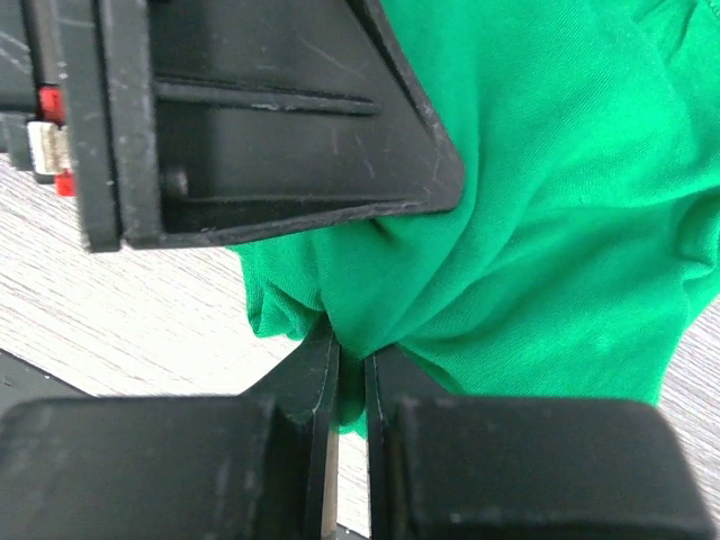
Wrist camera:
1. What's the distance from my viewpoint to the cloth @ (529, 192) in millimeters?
about 126 millimeters
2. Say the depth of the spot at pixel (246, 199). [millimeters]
about 85 millimeters
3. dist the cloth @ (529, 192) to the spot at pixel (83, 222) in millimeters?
about 109 millimeters
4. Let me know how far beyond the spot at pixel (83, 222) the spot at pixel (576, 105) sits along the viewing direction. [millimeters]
about 60 millimeters
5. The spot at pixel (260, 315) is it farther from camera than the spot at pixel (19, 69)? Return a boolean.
true
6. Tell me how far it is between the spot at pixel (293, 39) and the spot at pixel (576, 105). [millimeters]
about 83 millimeters
